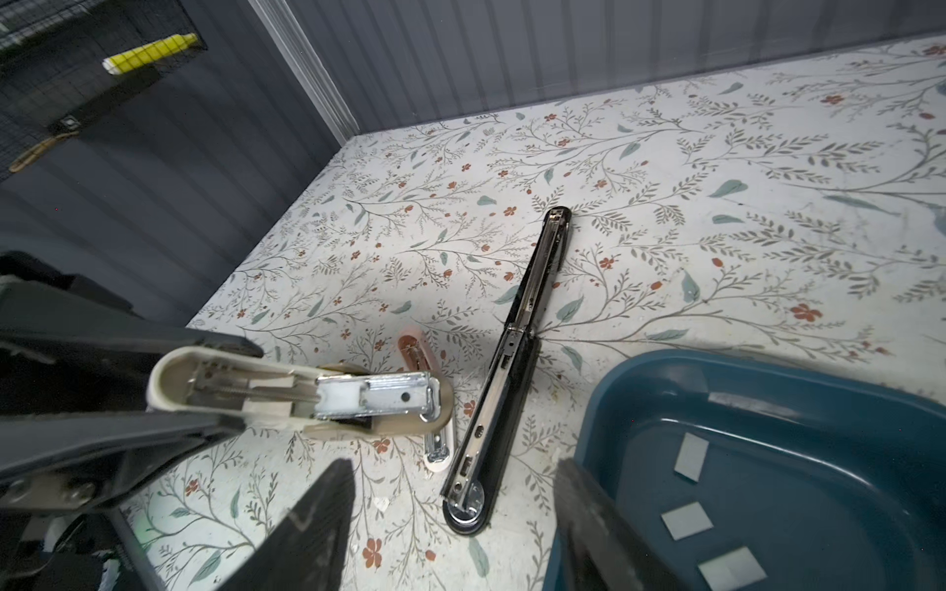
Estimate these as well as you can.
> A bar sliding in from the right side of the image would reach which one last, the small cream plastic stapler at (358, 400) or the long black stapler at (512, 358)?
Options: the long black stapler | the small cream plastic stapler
the small cream plastic stapler
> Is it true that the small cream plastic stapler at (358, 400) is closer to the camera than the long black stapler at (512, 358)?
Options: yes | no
yes
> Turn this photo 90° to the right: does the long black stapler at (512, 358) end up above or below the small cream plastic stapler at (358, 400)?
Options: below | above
below
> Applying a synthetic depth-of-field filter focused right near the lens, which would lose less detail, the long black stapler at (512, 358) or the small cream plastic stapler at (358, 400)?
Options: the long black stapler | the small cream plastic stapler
the small cream plastic stapler
